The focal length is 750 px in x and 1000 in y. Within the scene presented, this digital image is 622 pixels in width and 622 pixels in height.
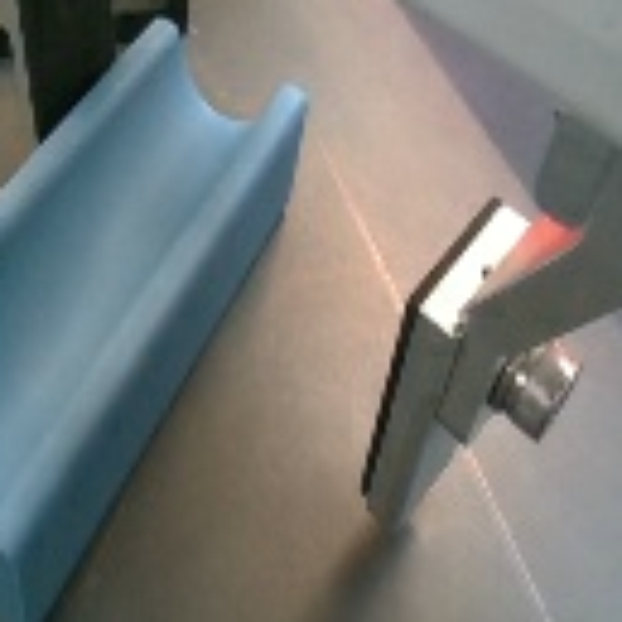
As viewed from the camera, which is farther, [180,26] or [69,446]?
[180,26]

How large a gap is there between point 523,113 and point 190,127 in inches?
3.87

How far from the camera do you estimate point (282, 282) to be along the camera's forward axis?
168 millimetres

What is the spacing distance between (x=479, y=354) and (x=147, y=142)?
0.081 metres

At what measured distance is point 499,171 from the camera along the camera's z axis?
0.205m

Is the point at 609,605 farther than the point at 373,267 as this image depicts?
No

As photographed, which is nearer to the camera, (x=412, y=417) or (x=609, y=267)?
(x=609, y=267)

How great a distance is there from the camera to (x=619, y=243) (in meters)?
0.094

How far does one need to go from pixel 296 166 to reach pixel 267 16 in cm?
6.3

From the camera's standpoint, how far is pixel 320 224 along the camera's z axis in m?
0.180

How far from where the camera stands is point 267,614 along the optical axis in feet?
0.408

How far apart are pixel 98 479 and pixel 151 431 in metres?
0.019

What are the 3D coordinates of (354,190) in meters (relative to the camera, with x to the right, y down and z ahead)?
(0.010, -0.021, 0.189)

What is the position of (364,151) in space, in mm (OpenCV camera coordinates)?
(12, -29, 198)

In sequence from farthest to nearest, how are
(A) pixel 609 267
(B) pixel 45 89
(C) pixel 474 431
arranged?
(B) pixel 45 89
(C) pixel 474 431
(A) pixel 609 267

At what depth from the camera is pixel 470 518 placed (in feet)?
0.474

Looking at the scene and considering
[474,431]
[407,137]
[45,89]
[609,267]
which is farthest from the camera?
[407,137]

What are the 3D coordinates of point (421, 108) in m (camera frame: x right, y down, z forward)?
(0.028, -0.040, 0.214)

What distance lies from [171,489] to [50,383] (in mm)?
26

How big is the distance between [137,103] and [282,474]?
0.219 ft

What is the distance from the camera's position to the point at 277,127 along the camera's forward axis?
0.515 ft

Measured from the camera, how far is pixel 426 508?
144mm

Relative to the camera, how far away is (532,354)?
0.388 feet
